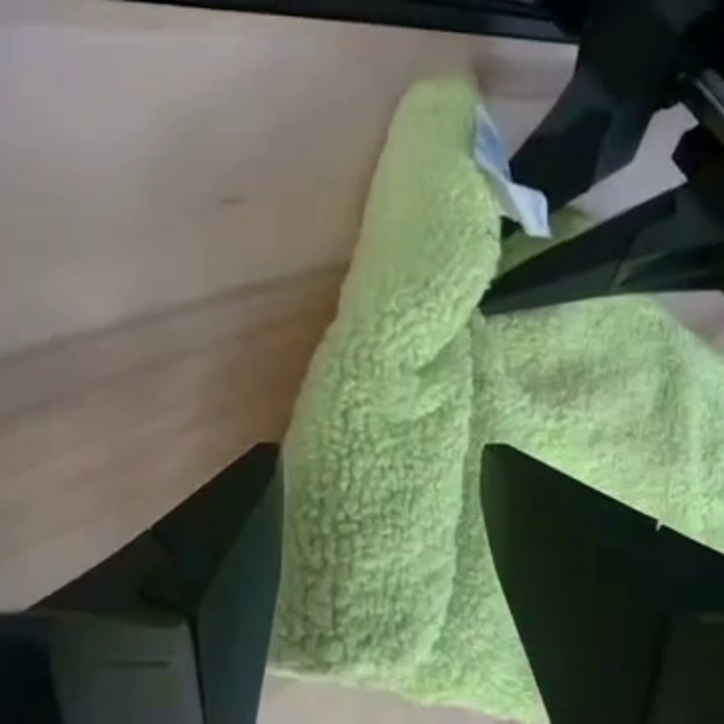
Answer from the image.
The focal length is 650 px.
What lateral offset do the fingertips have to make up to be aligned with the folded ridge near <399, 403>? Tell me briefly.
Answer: 0.1 inches right, roughly.
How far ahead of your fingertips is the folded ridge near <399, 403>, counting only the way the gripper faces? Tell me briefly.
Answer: The folded ridge near <399, 403>: 1.2 inches.
